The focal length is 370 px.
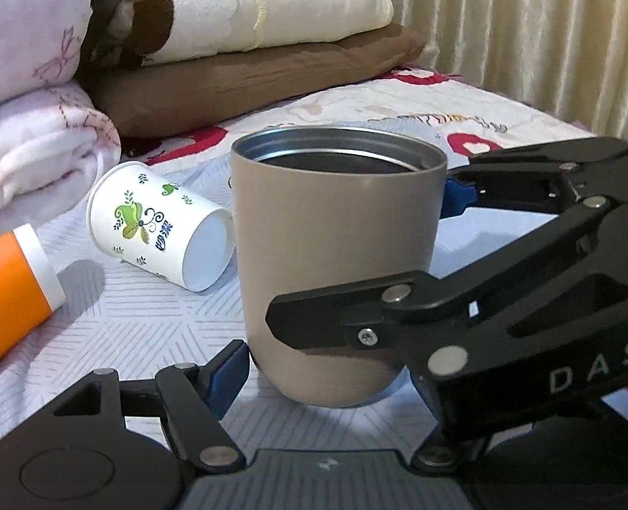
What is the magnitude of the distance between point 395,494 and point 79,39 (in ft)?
1.433

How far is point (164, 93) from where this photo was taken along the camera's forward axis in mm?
419

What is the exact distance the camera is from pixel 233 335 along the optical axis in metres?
0.188

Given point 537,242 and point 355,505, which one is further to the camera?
point 537,242

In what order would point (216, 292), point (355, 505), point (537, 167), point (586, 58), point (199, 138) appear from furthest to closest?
point (586, 58) > point (199, 138) > point (216, 292) > point (537, 167) > point (355, 505)

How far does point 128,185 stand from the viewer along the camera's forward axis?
0.656 ft

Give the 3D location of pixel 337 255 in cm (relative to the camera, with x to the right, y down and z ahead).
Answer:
(0.6, 0.0, 10.1)

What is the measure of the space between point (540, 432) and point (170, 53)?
0.514 m

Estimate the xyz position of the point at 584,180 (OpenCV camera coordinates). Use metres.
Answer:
(0.088, -0.025, 0.097)

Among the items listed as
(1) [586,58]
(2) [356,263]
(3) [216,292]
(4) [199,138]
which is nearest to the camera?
(2) [356,263]

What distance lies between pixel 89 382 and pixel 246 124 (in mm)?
468

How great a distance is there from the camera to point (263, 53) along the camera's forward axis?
1.662 ft

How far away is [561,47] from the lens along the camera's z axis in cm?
64.5

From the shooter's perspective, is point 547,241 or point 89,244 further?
point 89,244

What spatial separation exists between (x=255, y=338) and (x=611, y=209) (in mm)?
124

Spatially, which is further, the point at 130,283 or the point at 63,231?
the point at 63,231

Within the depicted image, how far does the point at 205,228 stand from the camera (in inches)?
7.70

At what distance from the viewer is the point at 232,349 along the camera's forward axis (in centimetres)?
12.6

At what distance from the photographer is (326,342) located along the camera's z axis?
0.326 ft

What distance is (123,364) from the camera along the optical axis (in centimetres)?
17.3

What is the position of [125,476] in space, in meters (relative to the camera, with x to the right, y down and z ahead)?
(-0.033, 0.038, 0.050)

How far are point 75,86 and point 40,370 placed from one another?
1.141ft

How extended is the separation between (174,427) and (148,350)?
12.6 cm
